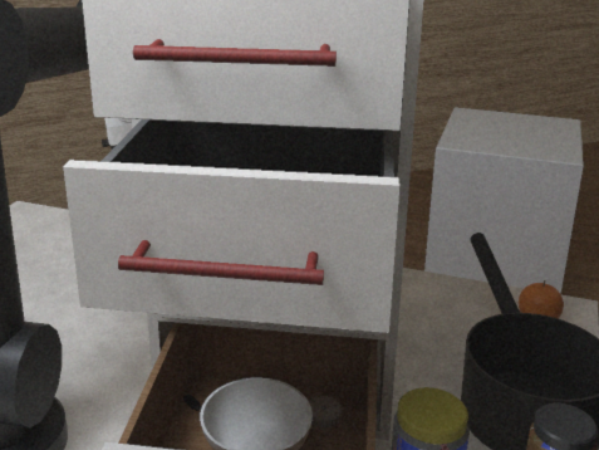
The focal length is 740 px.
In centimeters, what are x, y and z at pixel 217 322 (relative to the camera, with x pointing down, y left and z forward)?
(11.1, 9.4, 84.7)

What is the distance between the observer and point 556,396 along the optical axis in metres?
0.966

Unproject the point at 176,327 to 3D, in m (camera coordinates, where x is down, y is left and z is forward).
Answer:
(0.122, 0.148, 0.889)

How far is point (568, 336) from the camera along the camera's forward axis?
95.5cm

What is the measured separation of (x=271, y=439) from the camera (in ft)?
2.829

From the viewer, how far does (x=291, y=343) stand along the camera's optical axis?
0.925 meters

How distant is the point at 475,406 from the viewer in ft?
2.916

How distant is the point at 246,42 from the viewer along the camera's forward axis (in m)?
0.555

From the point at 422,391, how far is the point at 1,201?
459mm

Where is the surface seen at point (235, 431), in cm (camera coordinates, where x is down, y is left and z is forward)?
(23.9, 7.5, 87.0)

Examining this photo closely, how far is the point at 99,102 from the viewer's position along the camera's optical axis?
0.590 meters

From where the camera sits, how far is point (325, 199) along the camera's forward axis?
532 millimetres

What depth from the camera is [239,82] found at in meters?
0.570
